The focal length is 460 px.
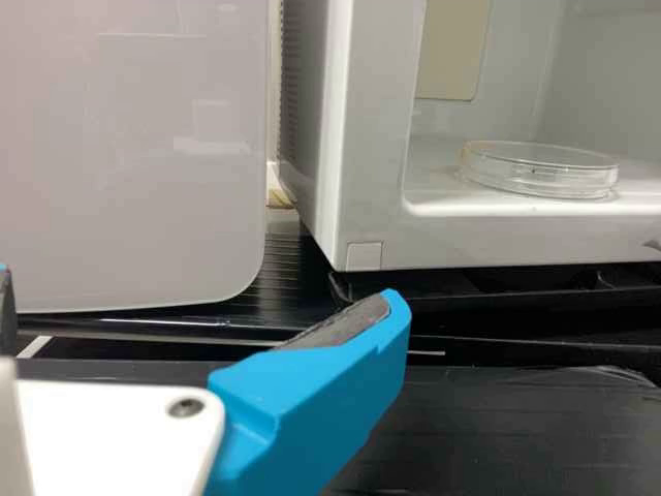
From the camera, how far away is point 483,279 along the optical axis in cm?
28.8

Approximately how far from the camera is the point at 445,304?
25.3 cm

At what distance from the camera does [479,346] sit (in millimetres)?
237

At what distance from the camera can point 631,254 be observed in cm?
28.2

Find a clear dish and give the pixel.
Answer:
(536, 171)
